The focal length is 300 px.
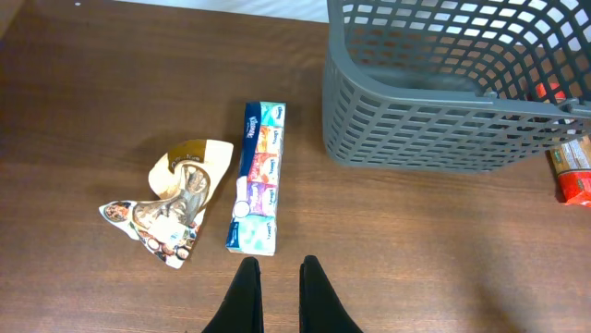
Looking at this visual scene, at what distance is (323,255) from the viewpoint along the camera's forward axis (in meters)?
0.506

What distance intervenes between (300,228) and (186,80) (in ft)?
1.262

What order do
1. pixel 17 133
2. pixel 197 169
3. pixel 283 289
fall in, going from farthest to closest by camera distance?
1. pixel 17 133
2. pixel 197 169
3. pixel 283 289

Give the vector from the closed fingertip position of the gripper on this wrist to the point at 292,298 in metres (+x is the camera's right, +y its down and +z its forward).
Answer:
(0.000, -0.004, -0.026)

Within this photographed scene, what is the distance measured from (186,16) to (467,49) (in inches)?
24.57

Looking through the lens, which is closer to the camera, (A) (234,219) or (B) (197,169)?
(A) (234,219)

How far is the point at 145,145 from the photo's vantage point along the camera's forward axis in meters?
0.552

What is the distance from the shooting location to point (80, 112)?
1.852 feet

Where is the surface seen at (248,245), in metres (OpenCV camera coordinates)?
(-0.071, 0.116, 0.445)

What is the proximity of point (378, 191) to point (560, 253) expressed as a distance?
0.358 m

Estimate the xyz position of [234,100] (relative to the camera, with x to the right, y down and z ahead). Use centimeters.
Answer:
(-12.7, -13.6, 61.2)

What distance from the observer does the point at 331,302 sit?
6.8cm

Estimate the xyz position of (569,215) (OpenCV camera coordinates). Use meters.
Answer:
(0.541, 0.096, 0.588)

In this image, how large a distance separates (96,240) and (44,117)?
270 mm

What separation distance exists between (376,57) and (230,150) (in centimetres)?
36.5

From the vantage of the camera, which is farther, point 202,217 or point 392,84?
point 392,84

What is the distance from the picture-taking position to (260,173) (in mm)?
493

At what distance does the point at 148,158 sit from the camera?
0.542 metres

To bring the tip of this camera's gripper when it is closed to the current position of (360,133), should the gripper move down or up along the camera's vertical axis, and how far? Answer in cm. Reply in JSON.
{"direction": "up", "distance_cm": 7.9}

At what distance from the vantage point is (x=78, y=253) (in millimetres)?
466

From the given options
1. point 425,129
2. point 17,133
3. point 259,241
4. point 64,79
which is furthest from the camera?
point 64,79

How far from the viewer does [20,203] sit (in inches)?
19.20

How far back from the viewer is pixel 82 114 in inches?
22.17

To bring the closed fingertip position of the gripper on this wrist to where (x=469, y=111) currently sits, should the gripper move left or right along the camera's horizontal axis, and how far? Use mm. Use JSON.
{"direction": "right", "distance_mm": 202}

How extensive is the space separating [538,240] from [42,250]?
0.859m

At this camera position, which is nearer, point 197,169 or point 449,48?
point 197,169

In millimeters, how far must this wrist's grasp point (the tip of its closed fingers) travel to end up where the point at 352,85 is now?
255
